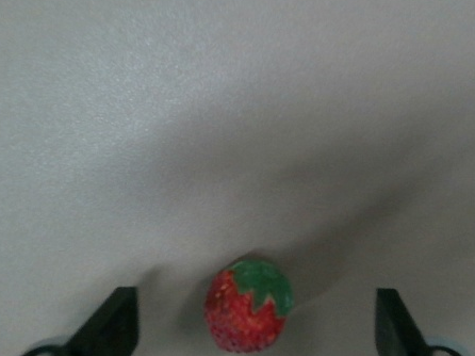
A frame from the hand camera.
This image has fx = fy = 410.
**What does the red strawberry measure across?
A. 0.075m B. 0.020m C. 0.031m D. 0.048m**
C

